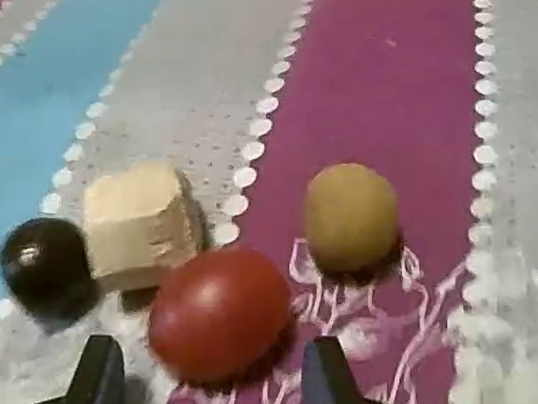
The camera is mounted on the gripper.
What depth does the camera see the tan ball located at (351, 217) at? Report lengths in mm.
128 millimeters or so.
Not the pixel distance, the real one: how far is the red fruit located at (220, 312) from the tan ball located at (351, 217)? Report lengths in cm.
I'd say 3.7 centimeters.
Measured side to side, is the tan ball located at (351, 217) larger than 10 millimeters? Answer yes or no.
Yes
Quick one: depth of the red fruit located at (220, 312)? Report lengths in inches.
Approximately 4.7 inches.
